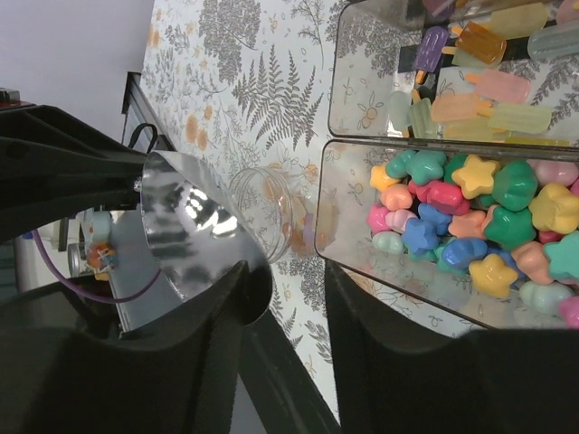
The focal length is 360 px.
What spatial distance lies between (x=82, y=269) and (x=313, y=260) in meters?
0.924

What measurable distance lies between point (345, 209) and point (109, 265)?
0.816m

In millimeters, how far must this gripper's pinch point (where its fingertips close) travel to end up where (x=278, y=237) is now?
226

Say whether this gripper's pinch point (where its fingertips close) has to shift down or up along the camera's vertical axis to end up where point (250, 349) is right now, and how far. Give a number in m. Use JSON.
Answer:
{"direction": "down", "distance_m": 0.137}

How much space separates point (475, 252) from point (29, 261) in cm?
254.9

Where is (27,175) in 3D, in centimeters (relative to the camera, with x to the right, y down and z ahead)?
(-12.8, -2.2, 17.2)

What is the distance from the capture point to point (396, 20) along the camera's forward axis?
0.232m

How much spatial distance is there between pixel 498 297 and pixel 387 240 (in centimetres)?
7.6

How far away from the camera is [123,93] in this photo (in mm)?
742

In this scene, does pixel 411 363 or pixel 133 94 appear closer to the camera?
pixel 411 363

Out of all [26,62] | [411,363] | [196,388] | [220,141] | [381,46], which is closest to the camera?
[411,363]

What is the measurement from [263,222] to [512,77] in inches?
10.35

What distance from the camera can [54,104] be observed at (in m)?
0.689

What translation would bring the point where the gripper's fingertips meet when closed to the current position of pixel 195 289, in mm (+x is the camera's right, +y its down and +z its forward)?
(-41, 12, 11)

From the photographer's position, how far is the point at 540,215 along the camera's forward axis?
0.165 m

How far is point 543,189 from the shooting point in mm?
164

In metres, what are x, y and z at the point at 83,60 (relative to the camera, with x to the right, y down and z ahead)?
(-0.388, -0.303, 0.661)

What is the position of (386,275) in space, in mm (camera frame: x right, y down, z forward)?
(74, 41, 271)

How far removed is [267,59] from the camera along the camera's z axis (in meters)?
0.371

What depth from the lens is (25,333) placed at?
34 mm

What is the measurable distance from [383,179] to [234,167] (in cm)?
22.8

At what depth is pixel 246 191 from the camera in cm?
41.7

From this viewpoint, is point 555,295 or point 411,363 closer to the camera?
point 411,363

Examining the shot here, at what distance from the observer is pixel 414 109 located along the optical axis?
0.784 feet

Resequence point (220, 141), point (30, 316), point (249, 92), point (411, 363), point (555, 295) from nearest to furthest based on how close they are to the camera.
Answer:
point (411, 363) → point (555, 295) → point (249, 92) → point (220, 141) → point (30, 316)

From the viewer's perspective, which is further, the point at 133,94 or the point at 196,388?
the point at 133,94

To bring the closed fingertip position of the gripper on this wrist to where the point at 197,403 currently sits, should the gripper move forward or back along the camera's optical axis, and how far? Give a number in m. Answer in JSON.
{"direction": "back", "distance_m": 0.082}
